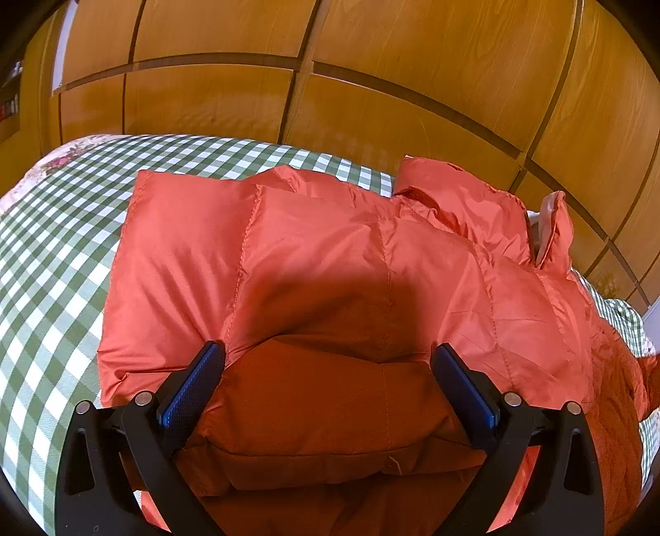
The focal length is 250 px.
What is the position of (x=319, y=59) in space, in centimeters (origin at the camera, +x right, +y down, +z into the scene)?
(-1.4, -33.0, 27.8)

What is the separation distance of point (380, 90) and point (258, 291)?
36.3cm

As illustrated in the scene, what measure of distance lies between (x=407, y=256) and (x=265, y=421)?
11.4 cm

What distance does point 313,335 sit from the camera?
118mm

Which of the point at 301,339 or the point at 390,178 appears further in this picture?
the point at 390,178

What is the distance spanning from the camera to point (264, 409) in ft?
0.279

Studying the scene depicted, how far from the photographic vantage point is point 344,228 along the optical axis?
0.466 feet

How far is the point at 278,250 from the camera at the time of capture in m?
0.127

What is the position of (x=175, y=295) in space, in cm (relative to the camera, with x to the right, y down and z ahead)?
(-7.3, 0.8, 10.6)

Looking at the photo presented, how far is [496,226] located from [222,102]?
445 mm

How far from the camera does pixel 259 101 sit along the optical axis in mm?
331

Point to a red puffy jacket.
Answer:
[330,264]

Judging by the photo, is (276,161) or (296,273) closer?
(296,273)

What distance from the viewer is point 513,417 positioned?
0.051m

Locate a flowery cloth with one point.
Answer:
[62, 159]

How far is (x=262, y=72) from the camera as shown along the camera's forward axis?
296 mm

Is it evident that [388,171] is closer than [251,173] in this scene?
No

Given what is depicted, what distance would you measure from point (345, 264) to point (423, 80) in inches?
13.67

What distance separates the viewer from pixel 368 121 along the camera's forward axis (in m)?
0.339
